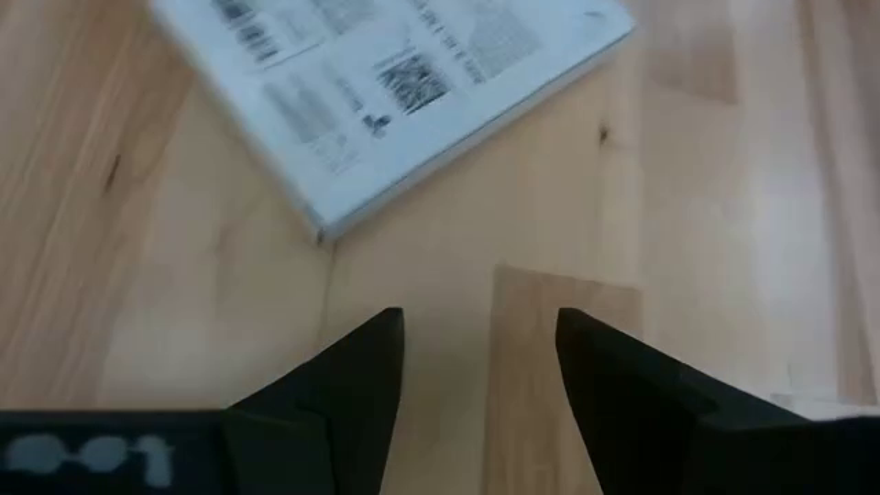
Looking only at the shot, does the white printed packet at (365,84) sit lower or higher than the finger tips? higher
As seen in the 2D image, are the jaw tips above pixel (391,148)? no
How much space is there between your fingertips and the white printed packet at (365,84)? 2.6 in
